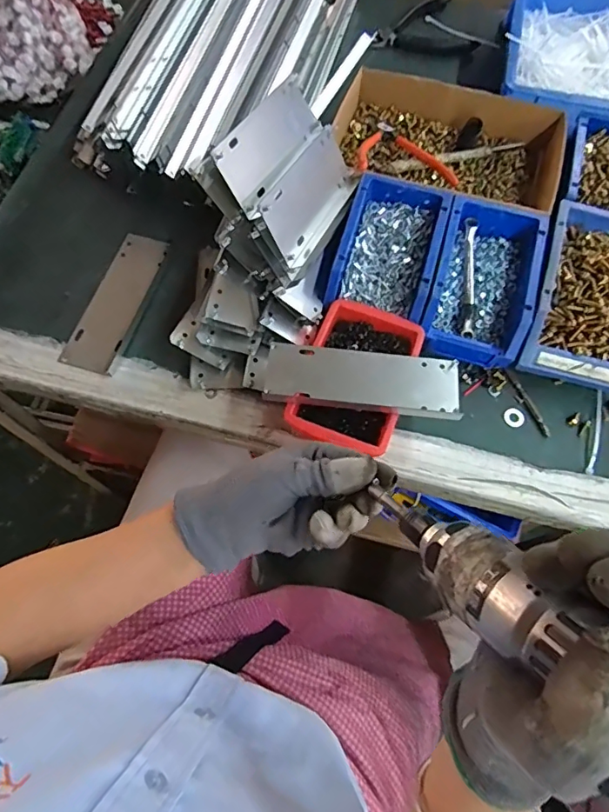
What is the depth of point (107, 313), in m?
0.55
